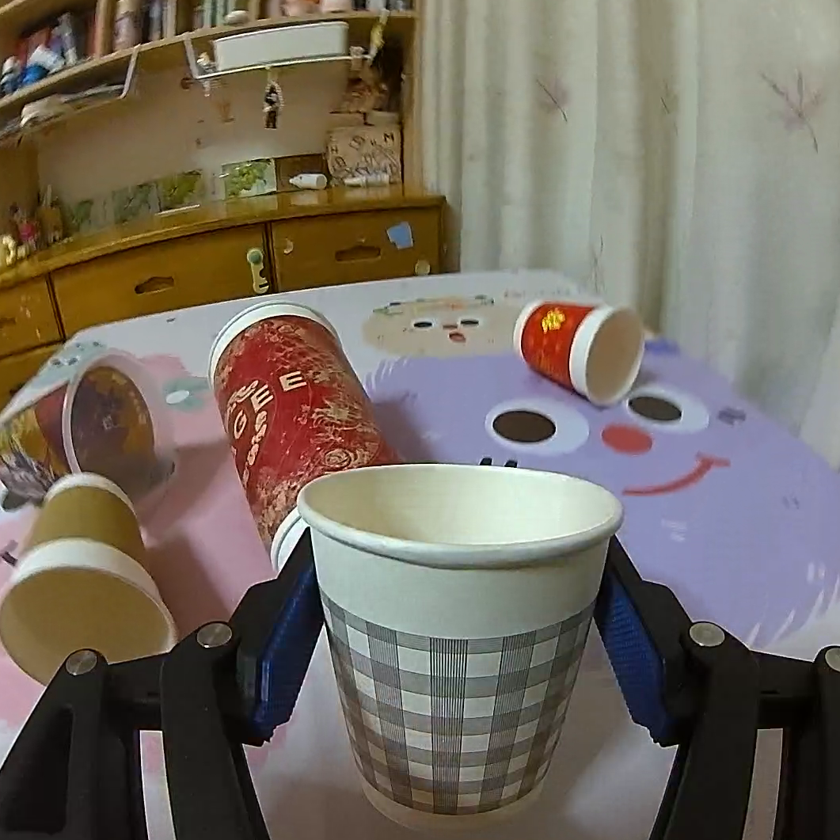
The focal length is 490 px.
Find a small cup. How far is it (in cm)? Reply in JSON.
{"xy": [589, 349], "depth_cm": 32.4}
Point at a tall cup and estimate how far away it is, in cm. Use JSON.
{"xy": [458, 577], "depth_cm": 7.4}
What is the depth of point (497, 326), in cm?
49.4
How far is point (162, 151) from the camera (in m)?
1.20
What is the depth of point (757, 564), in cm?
21.7
